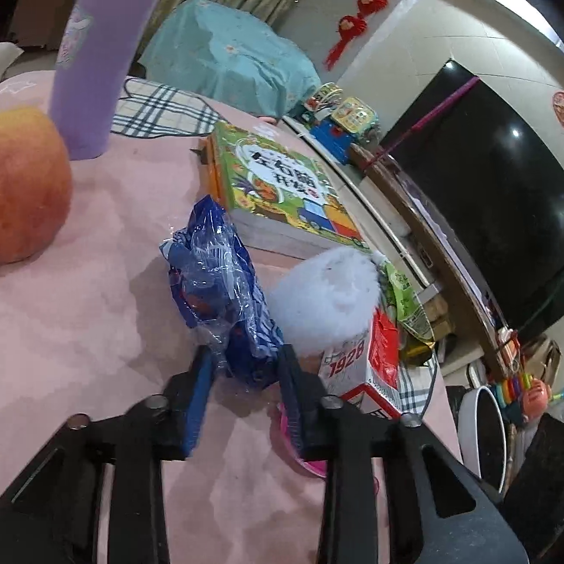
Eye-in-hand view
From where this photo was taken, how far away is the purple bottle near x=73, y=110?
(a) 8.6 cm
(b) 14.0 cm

(b)

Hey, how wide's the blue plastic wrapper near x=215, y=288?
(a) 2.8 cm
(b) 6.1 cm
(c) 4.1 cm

(c)

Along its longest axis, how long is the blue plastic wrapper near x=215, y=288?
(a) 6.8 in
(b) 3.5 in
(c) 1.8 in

(b)

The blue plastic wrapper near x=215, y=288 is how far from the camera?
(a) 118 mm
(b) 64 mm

(a)

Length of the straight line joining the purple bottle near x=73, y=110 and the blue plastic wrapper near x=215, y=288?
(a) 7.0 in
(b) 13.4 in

(a)

